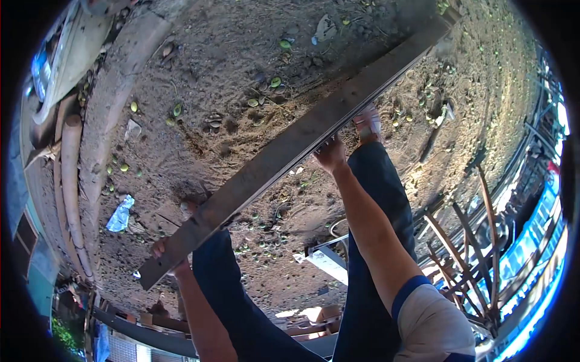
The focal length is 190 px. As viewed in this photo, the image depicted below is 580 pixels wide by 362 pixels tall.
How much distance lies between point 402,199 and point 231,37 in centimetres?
64.4

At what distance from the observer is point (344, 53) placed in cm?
46.3

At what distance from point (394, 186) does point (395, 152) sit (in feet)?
1.155

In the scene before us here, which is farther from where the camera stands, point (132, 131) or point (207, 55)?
point (132, 131)

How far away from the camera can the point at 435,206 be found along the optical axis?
115.3cm

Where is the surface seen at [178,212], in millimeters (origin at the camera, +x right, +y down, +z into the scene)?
(-509, 133, 715)

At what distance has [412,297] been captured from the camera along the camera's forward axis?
0.598ft

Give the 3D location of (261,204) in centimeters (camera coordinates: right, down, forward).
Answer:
(-12.6, 9.2, 76.9)

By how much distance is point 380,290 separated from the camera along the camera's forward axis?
240 millimetres

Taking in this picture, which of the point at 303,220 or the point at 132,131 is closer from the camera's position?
the point at 132,131

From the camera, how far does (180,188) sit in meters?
0.641

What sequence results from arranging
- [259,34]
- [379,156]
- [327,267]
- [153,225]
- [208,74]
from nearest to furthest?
[259,34]
[208,74]
[379,156]
[153,225]
[327,267]

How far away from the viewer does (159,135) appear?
0.498 metres

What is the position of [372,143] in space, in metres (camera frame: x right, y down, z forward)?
(0.271, -0.130, 0.574)

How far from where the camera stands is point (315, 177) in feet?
2.412

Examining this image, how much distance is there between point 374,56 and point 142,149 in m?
0.875

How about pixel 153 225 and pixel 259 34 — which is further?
pixel 153 225

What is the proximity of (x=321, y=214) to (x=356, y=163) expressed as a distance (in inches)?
14.87

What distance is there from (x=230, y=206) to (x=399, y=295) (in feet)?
1.242

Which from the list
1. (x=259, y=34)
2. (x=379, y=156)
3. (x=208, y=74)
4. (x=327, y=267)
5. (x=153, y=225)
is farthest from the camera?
(x=327, y=267)

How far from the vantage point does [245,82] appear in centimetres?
47.2

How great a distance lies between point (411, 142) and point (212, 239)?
0.926 meters

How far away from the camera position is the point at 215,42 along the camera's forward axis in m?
0.376
